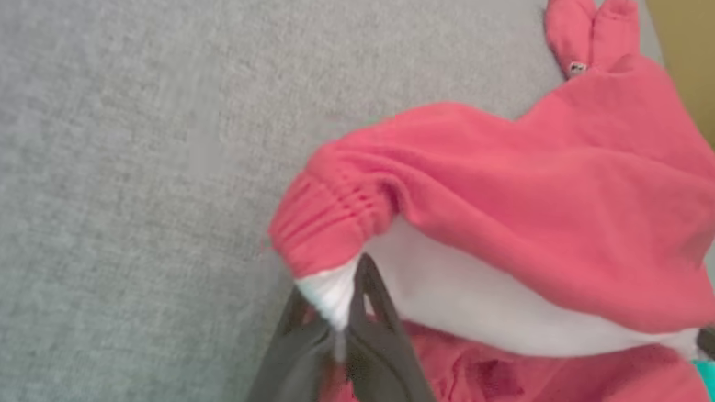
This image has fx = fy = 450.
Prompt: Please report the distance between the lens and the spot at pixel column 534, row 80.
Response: 25.1 cm from the camera.

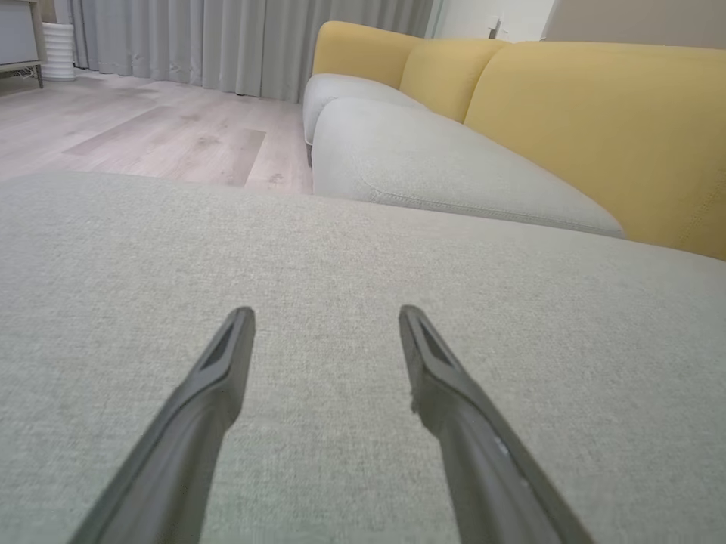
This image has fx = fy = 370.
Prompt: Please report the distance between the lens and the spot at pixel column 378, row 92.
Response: 179.8 cm from the camera.

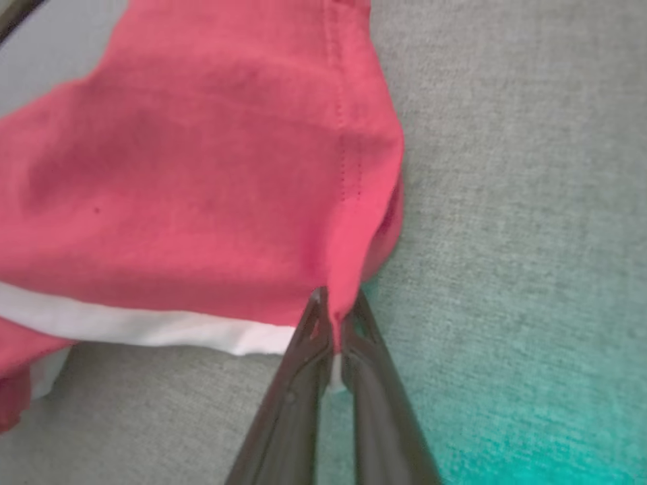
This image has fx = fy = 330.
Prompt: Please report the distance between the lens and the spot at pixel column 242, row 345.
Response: 10.1 cm from the camera.

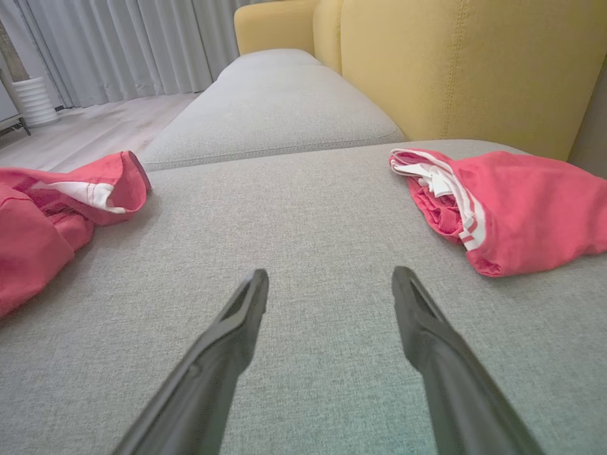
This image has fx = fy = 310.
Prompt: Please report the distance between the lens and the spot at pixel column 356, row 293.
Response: 19.9 cm from the camera.

